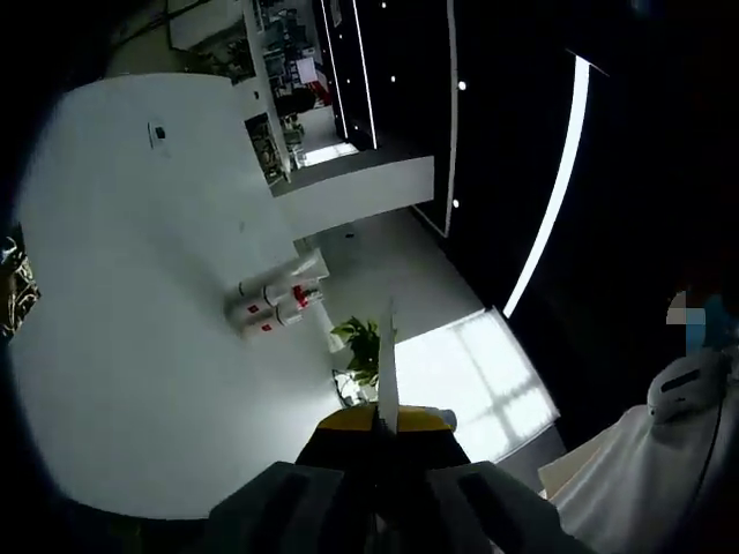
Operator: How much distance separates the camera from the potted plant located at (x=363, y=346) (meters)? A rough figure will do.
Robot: 1.2 meters.
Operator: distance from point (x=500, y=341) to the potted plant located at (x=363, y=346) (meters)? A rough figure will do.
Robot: 2.3 meters.
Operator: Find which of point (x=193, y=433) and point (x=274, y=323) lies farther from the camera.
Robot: Point (x=274, y=323).
